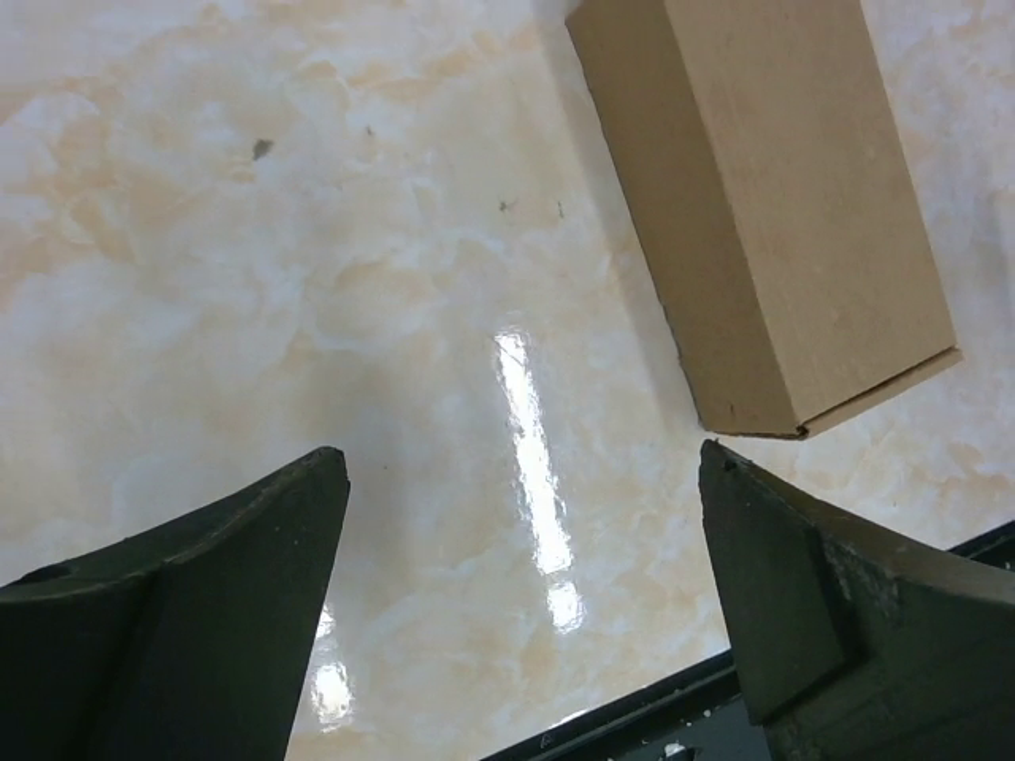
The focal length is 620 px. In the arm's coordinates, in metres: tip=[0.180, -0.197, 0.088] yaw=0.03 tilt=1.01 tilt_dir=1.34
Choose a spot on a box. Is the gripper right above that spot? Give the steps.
Box: pixel (746, 111)
Going straight down, the gripper lands at: (438, 452)
Error right in the image ≈ 0.093 m
Error up in the image ≈ 0.117 m
Image right, in the arm's axes = (cos(yaw), sin(yaw)) = (cos(0.03), sin(0.03)) = (1.000, 0.030)
Image up, in the arm's axes = (-sin(yaw), cos(yaw)) = (-0.030, 1.000)
Move = error right * image right + error up * image up = 0.093 * (1.000, 0.030) + 0.117 * (-0.030, 1.000) = (0.089, 0.120) m
Target = tip + move = (0.180, -0.197) + (0.089, 0.120) = (0.269, -0.077) m
Distance to move = sqrt(0.089^2 + 0.120^2) = 0.149 m
Lined up (within 0.02 m)? 0.149 >= 0.02, so no
